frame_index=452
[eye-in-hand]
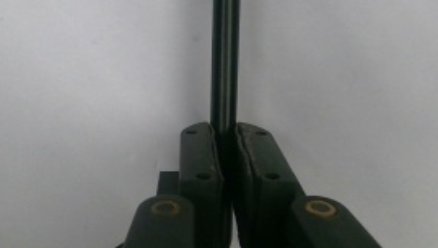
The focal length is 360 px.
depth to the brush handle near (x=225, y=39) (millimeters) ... 86
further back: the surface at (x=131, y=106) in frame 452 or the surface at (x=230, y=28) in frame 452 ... surface at (x=131, y=106) in frame 452
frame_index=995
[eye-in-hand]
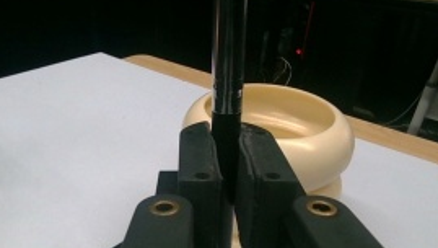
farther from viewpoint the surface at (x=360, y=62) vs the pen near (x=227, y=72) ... surface at (x=360, y=62)
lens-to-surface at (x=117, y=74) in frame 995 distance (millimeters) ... 544
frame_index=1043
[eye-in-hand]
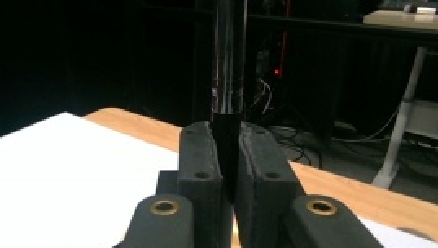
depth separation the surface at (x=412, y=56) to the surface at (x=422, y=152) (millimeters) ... 275
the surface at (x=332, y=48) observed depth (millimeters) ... 1671
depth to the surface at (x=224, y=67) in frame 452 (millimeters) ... 87
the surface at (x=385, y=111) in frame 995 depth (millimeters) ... 1855
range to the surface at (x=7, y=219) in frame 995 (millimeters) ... 254
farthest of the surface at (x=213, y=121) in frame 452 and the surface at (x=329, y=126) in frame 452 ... surface at (x=329, y=126) in frame 452
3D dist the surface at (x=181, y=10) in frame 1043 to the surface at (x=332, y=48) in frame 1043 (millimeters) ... 757
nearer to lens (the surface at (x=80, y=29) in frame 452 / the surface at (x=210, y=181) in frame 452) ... surface at (x=210, y=181) in frame 452
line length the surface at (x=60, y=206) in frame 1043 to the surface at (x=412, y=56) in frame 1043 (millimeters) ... 1687
